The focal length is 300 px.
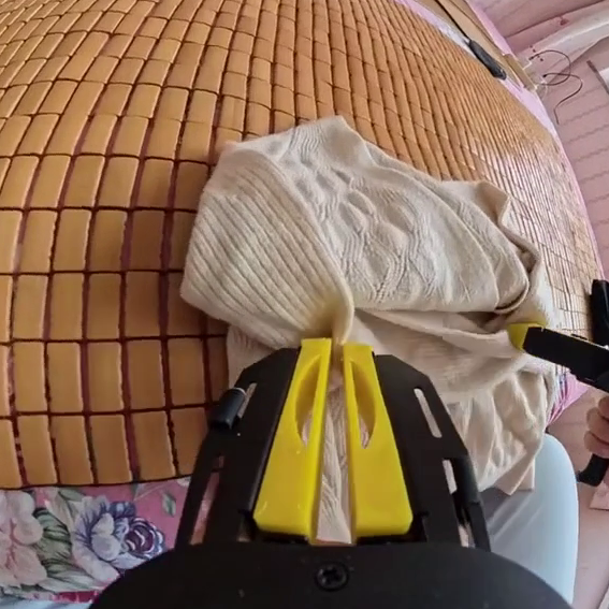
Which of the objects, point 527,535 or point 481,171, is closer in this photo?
point 527,535

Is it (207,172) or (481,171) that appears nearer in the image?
(207,172)

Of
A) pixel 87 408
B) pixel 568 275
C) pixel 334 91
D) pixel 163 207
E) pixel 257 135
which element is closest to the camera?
pixel 87 408

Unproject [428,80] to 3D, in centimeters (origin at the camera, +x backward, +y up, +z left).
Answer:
(-40.0, 38.2, -18.9)

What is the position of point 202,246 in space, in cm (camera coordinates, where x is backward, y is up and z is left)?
(-15.7, 3.1, 5.5)

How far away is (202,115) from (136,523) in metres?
0.290

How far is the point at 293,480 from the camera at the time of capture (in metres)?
0.065

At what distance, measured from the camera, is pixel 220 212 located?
163mm

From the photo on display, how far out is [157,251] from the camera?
0.178m

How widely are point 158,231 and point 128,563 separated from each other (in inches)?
8.43

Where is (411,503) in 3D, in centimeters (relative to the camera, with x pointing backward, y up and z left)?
(-5.7, -4.6, -2.4)

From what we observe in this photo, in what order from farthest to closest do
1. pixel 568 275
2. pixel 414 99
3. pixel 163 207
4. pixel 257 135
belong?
pixel 568 275
pixel 414 99
pixel 257 135
pixel 163 207

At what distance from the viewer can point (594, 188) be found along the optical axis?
104.0cm

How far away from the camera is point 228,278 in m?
0.156

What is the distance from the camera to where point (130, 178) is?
17.8 cm

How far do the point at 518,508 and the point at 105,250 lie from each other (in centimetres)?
51.7

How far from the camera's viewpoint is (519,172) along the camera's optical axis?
0.488m

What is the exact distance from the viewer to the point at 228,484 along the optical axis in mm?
64

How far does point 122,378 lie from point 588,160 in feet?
6.586

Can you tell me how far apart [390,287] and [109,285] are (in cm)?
17.0

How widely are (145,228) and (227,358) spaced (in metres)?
0.098

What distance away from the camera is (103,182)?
17.0 cm

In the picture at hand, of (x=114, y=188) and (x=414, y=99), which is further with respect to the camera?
(x=414, y=99)
